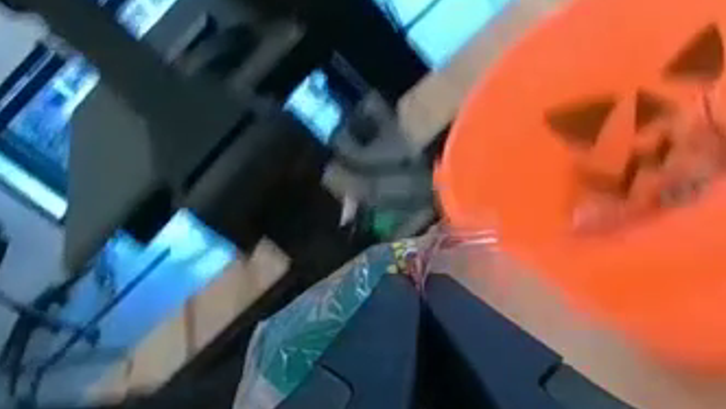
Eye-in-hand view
1. What depth would a depth sensor at the camera report for the spot at x=641, y=162 (inches)? No need to be exact. Don't use digits.
Fourteen inches.
2. Depth reading at the spot at x=711, y=364 (inches)? No need to be exact. Don't use digits.
Eleven inches.
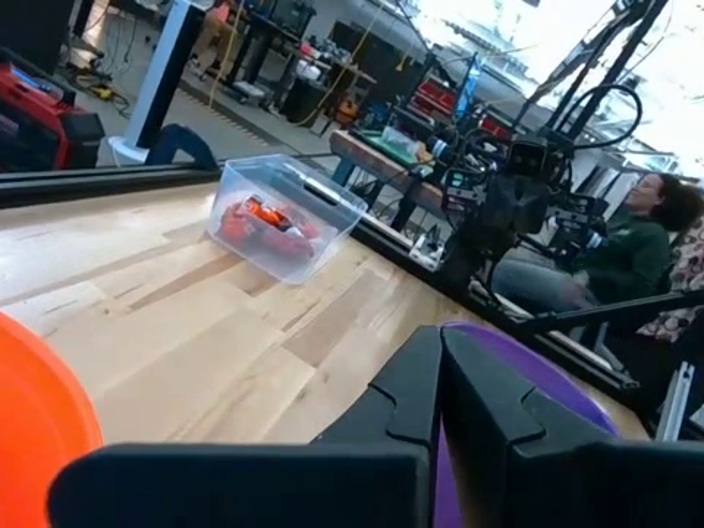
3. What depth would a depth sensor at the camera report for the spot at x=363, y=304 (inches)? No need to be exact. Don't use digits.
Twenty-two inches.
4. Depth reading at the spot at x=156, y=57 (inches)? No need to be exact. Don't use digits.
One hundred fourteen inches.
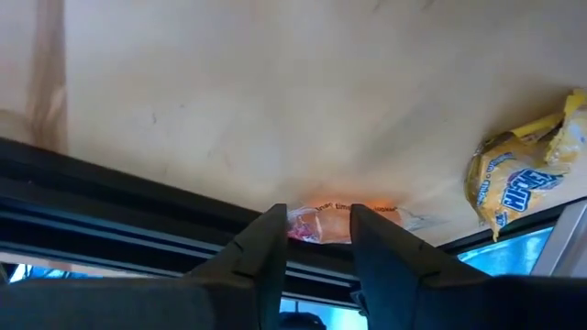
5. What depth would a depth sensor at the camera report for the wrapped sweet at x=321, y=223 (inches)? No need to be exact. Don't use digits.
Five inches.
6. Depth reading at the spot at x=86, y=251 (inches)? No need to be exact. Don't use digits.
Five inches.
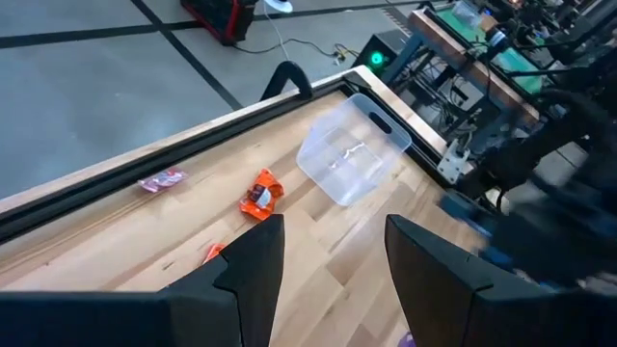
7. What depth would a depth sensor at the camera report for the orange candy at x=258, y=194 (inches)? No need to be exact. Don't use digits.
Seventeen inches.
8. Depth reading at the spot at x=355, y=245 (inches)? No need to be exact. Don't use digits.
Nineteen inches.
